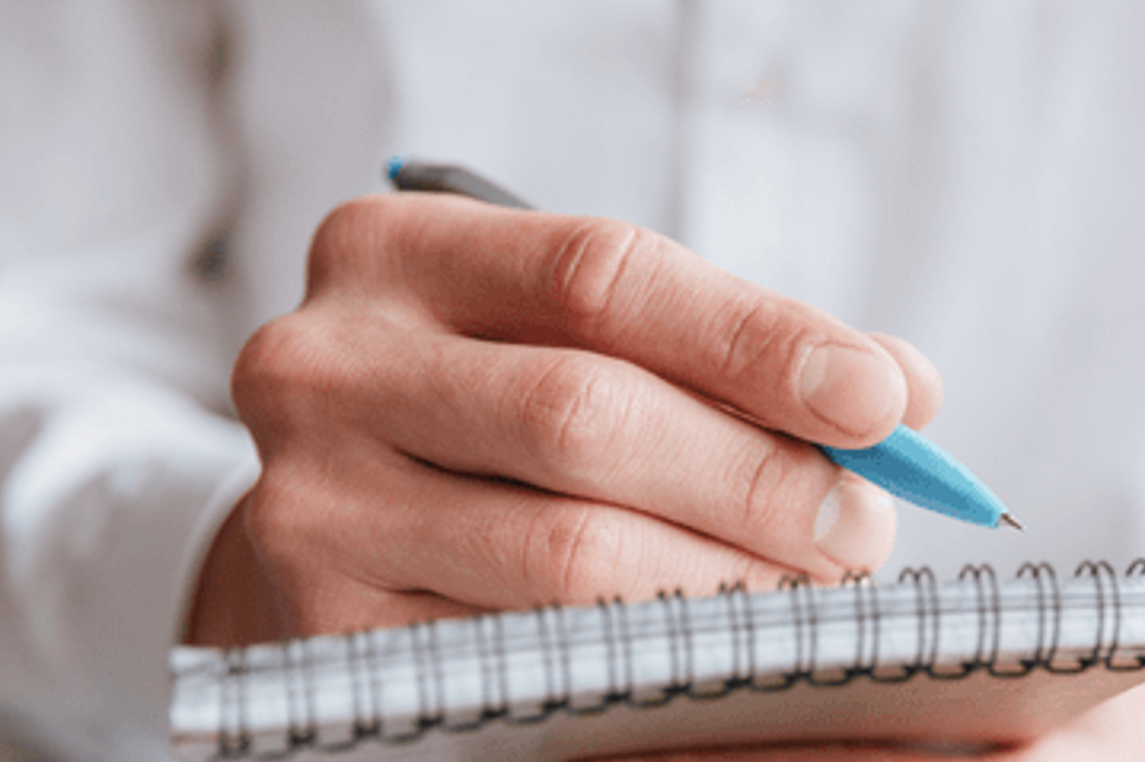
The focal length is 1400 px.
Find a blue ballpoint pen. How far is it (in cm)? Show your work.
Location: (878, 463)
Opposite edges: (393, 157), (1019, 527)
Size in pixels = sqrt((1019 - 393)**2 + (527 - 157)**2) = 727 px
Actual size ~ 11.7 cm
Distance from the camera = focal length * actual size / size in pixels = 1400 * 11.7 / 727 = 22.5 cm
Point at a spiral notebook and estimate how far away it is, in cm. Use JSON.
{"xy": [642, 687], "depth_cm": 19.1}
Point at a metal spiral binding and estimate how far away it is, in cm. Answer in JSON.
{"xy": [677, 655], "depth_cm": 18.9}
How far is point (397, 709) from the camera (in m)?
0.18
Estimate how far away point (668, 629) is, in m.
0.19
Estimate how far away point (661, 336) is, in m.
0.23
